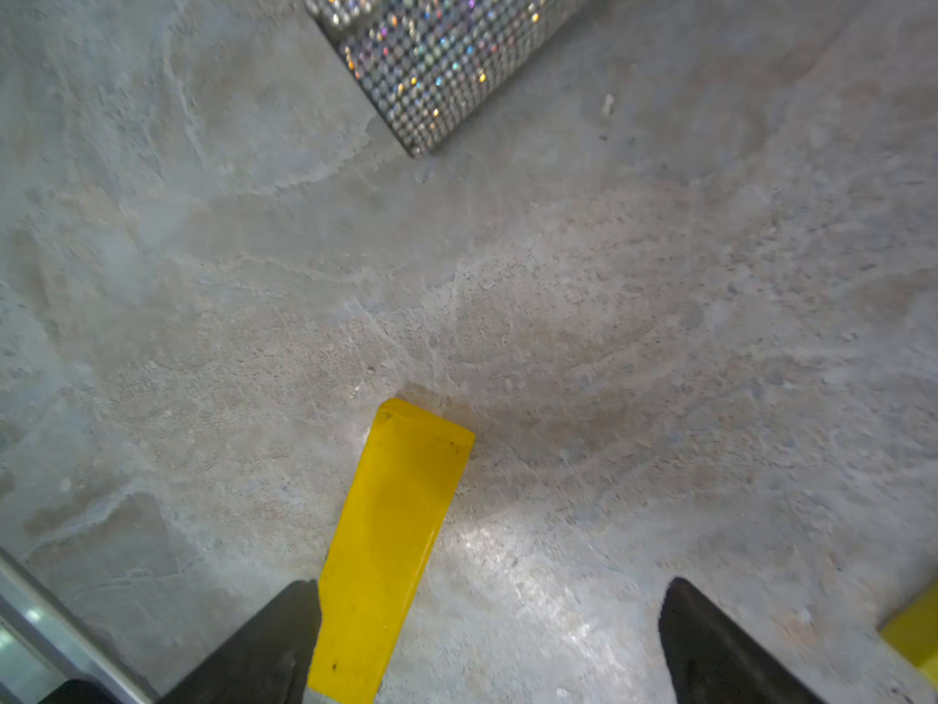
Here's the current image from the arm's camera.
Q1. aim check on the loose yellow block located at (392, 535), tolerance 50 millimetres
Yes or no?
A1. Yes.

Q2. aim check on the glittery microphone located at (429, 60), tolerance 50 millimetres
Yes or no?
A2. No.

Q3. Along the approach vector, what's the offset from the TCP to the loose yellow block located at (392, 535)?
A3. 19 millimetres.

Q4. From the fingertips, how far forward (along the gripper axis) is the glittery microphone located at (429, 60)?
A4. 40 millimetres.

